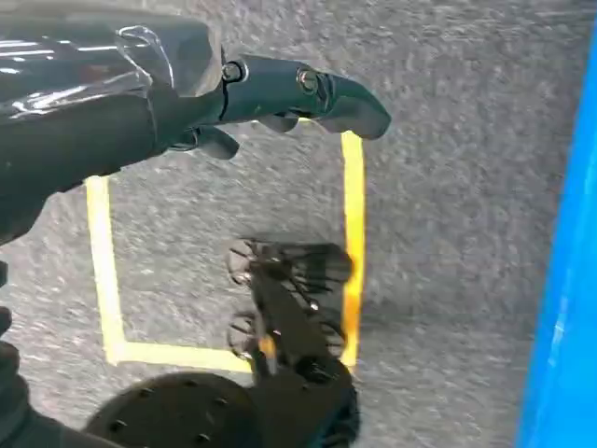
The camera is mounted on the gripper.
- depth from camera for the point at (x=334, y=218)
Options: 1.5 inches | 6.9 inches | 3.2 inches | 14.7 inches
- 14.7 inches
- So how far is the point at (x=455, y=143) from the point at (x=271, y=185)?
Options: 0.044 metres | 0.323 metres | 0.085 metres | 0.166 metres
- 0.166 metres
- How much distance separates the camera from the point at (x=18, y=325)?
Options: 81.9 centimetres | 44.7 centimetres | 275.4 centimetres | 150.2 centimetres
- 44.7 centimetres
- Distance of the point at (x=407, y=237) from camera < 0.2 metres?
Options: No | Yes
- No
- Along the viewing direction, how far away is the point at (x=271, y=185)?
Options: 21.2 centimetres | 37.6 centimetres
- 37.6 centimetres
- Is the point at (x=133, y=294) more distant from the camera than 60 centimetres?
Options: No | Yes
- No
